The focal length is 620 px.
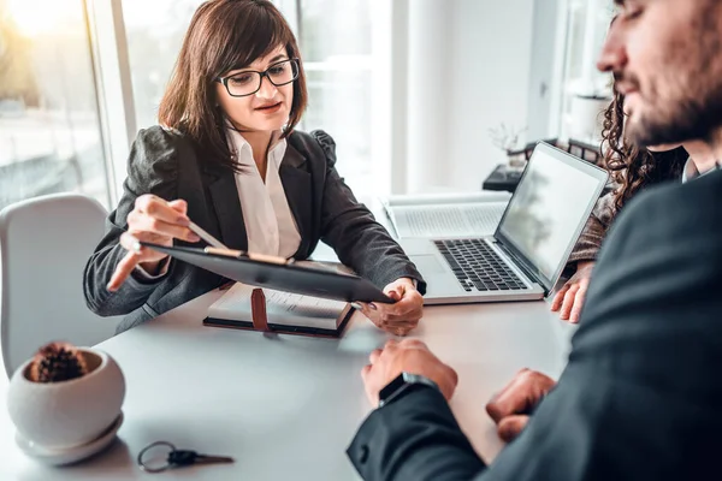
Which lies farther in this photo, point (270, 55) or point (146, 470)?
point (270, 55)

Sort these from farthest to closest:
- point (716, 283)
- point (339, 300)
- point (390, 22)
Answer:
point (390, 22)
point (339, 300)
point (716, 283)

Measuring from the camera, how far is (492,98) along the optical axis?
3.76 m

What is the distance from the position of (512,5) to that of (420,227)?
2468 mm

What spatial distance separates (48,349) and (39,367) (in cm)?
2

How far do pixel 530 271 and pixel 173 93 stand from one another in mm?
866

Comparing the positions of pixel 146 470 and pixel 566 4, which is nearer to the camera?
pixel 146 470

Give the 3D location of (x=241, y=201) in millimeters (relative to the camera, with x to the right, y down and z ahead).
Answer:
(-270, -88, 1389)

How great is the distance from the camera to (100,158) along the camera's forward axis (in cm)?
225

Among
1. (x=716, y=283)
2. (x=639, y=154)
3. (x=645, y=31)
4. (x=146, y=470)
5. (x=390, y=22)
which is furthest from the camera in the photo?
(x=390, y=22)

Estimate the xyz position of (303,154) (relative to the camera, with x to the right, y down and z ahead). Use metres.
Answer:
(-0.14, -0.21, 1.54)

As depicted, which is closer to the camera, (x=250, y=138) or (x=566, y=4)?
(x=250, y=138)

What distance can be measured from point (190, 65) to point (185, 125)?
13cm

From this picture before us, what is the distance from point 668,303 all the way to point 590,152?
1.86 metres

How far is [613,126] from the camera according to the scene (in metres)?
1.37

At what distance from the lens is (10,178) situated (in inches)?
76.9

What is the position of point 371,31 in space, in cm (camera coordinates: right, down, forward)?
(6, -127, 375)

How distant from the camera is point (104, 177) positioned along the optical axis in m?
2.28

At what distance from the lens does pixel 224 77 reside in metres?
1.29

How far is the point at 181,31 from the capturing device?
271cm

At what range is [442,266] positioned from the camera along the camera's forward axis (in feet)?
4.37

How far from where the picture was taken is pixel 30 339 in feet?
4.32

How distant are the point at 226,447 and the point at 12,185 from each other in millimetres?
1618
